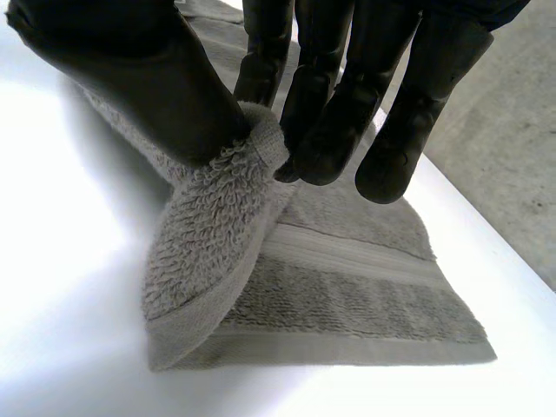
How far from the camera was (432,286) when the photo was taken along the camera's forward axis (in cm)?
30.5

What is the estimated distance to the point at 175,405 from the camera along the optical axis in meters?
0.14

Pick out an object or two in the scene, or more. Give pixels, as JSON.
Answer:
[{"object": "towel", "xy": [217, 226]}]

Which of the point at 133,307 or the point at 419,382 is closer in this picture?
the point at 133,307

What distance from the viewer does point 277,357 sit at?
7.01 inches

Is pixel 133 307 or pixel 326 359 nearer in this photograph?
pixel 133 307

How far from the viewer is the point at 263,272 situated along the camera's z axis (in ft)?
0.70

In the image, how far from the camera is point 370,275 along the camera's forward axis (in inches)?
10.59

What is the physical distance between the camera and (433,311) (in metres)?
0.28

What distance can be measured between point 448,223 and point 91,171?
0.47 metres

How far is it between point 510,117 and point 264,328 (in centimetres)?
61.8

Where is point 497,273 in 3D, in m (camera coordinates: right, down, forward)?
(0.303, 0.092, 0.463)

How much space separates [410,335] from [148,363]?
184 millimetres

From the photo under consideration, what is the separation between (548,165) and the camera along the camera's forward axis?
0.55 meters

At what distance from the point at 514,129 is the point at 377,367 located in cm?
56.2

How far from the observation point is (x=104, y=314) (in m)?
0.15

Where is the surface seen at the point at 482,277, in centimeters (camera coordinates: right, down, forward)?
(25.9, 9.0, 42.3)

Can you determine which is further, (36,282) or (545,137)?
(545,137)
